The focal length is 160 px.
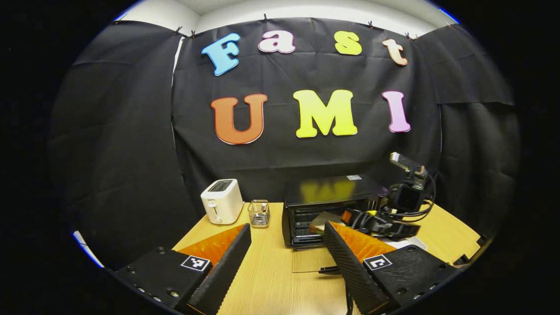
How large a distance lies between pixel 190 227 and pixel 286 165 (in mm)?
733

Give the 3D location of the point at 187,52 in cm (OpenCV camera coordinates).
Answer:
(-62.4, -78.0, 69.1)

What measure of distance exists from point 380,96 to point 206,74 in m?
1.01

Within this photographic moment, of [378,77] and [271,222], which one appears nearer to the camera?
[271,222]

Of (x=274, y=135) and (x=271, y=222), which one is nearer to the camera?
(x=271, y=222)

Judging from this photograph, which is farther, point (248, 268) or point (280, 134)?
point (280, 134)

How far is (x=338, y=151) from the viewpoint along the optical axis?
75.3 cm

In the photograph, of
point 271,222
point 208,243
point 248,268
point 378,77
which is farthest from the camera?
point 378,77

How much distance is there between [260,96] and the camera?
2.476 ft

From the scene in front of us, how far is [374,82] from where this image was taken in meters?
0.70

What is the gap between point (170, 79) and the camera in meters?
0.66

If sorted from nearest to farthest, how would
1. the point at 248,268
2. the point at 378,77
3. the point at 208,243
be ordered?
the point at 208,243 → the point at 248,268 → the point at 378,77

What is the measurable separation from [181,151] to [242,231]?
84.9 centimetres

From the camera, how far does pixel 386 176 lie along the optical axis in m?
0.76

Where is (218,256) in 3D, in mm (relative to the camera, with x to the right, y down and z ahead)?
(-42, 75, 81)

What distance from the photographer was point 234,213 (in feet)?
1.86

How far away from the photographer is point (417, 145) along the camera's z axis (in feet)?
2.33

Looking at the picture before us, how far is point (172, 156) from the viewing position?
732mm

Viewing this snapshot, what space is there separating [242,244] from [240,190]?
0.72 m

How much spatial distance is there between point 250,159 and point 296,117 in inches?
12.83

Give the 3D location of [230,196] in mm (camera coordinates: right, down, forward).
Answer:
(-184, 163, 559)

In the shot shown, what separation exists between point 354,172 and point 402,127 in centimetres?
42.6

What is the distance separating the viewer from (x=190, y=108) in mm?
761
